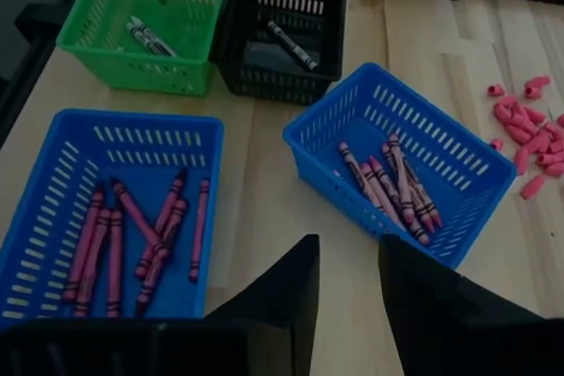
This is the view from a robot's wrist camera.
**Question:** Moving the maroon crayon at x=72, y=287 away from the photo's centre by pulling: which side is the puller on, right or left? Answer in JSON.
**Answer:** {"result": "left"}

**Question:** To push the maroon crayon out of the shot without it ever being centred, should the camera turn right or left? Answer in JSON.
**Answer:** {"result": "right"}

